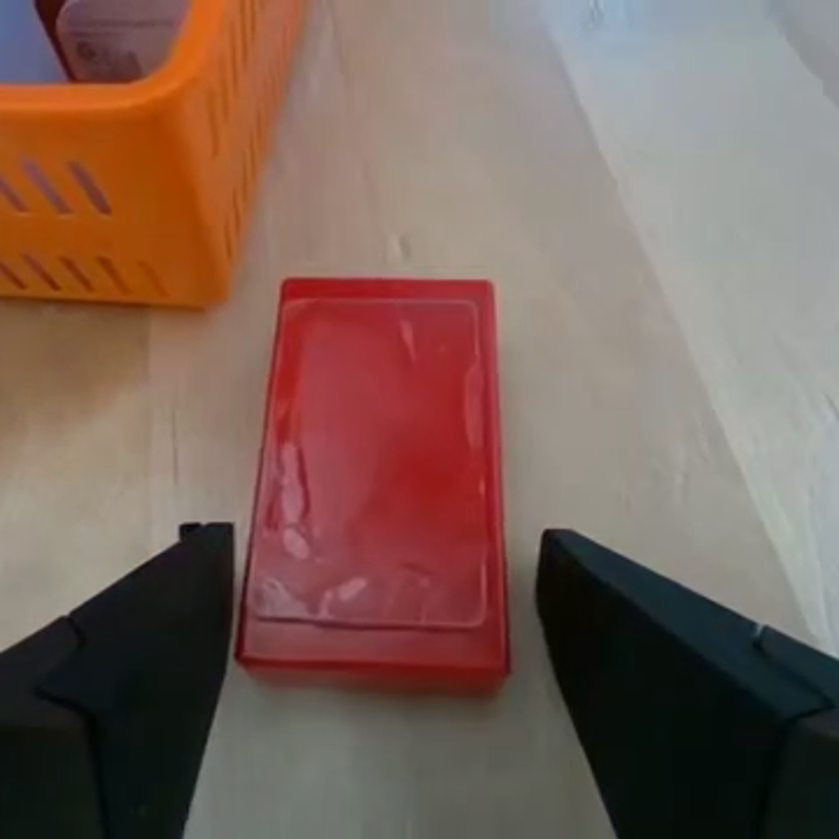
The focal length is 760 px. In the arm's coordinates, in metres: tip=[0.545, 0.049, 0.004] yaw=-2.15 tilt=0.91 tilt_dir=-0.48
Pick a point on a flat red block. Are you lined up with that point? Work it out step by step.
Flat red block: at (374, 478)
Spot straight below the gripper: (384, 559)
Error right in the image ≈ 0.000 m
Error up in the image ≈ 0.008 m
Image right, in the arm's axes = (cos(yaw), sin(yaw)) = (cos(-2.15), sin(-2.15)) = (-0.547, -0.837)
Image up, in the arm's axes = (-sin(yaw), cos(yaw)) = (0.837, -0.547)
Move = error right × image right + error up × image up = 0.000 × (-0.547, -0.837) + 0.008 × (0.837, -0.547) = (0.007, -0.004) m
New position = tip + move = (0.545, 0.049) + (0.007, -0.004) = (0.552, 0.045) m
Distance to move = √(0.007² + (-0.004)²) = 0.008 m
Lined up (within 0.02 m)? 0.008 < 0.02, so yes
